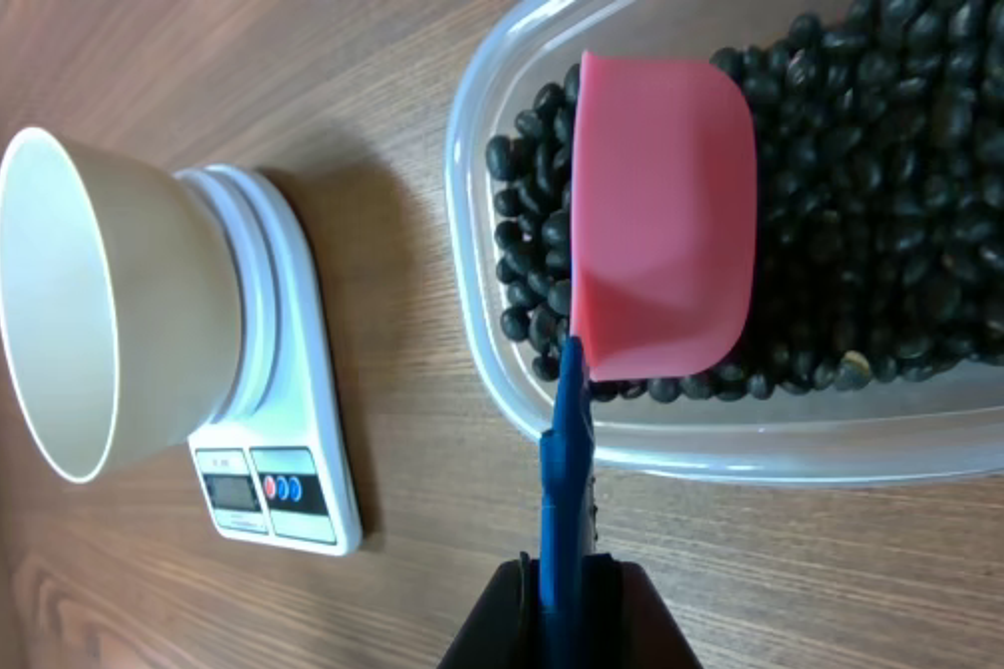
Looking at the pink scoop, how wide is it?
About 0.038 m
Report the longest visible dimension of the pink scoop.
About 0.064 m
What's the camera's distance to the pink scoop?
About 0.127 m
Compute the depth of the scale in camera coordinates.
About 0.358 m
